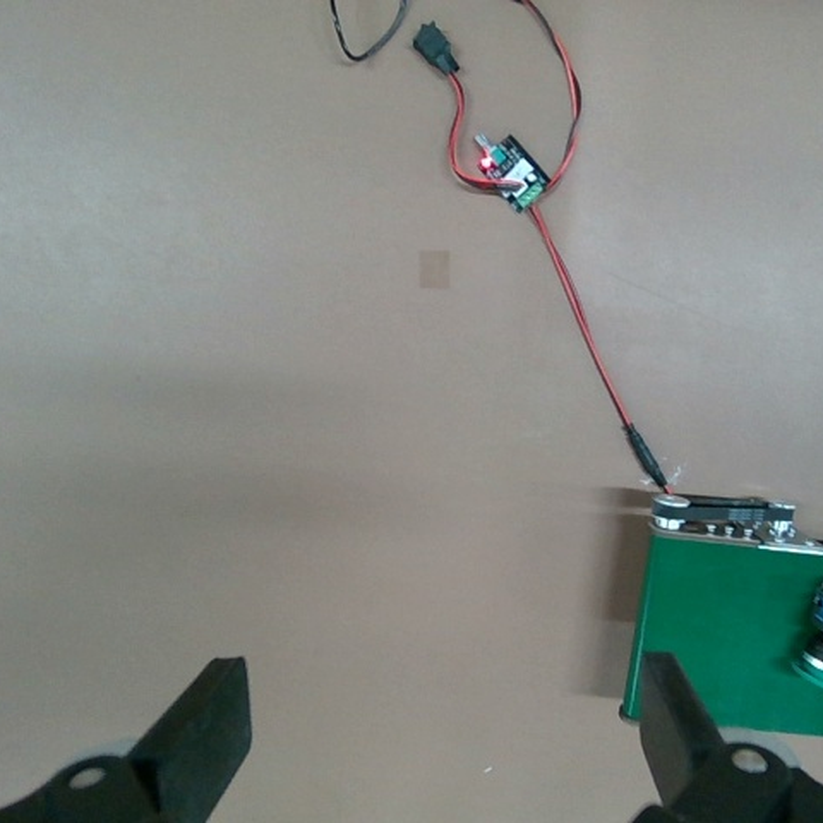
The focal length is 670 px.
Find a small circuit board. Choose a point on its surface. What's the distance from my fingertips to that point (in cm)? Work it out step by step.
Where the fingertips would meet: pixel (449, 670), depth ≈ 16.4 cm
Small circuit board: pixel (506, 162), depth ≈ 50.7 cm
Forward = object depth - fingertip depth = 50.7 - 16.4 = 34.3 cm
Right of the fingertips ≈ 2.3 cm
Down from the fingertips ≈ -25.9 cm
Total distance = √(forward² + right² + down²) = √(34.3² + 2.3² + (-25.9)²) = 43.0 cm
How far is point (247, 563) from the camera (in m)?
0.56
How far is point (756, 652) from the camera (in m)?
0.51
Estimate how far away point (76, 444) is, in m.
0.54
